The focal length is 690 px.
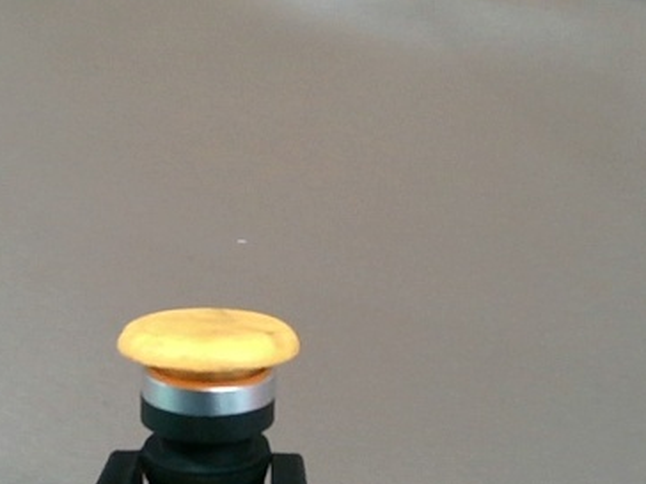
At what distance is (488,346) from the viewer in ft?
1.05

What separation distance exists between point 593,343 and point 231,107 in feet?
0.79

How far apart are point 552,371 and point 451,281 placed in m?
0.06

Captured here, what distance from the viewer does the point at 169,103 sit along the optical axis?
427 millimetres

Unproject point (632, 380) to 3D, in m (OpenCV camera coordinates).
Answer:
(0.133, 0.060, 0.310)

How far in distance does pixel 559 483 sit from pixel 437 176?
0.563 feet

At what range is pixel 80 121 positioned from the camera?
41.7 cm

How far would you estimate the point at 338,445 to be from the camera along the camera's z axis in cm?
28.8

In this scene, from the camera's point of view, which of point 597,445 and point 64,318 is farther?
point 64,318

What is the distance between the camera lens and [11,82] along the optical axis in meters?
0.44

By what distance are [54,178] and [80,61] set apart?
11.1 cm

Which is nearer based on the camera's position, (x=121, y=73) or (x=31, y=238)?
(x=31, y=238)

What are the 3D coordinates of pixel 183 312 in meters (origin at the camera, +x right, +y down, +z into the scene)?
(-0.032, 0.016, 0.156)

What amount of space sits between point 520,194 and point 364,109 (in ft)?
0.35

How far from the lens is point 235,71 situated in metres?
0.45

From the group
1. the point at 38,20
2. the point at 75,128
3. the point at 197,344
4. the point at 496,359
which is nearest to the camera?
the point at 197,344

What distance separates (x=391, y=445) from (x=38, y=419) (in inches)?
6.10

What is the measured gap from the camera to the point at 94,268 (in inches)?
13.61

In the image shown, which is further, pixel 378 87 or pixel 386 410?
pixel 378 87

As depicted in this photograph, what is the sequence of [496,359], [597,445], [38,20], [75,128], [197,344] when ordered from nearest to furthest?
[197,344], [597,445], [496,359], [75,128], [38,20]

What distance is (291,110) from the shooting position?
1.378ft

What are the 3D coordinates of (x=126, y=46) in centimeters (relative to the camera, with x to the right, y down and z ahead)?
(-13.5, -13.5, 46.6)

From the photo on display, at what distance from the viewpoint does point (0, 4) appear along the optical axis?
0.50 meters
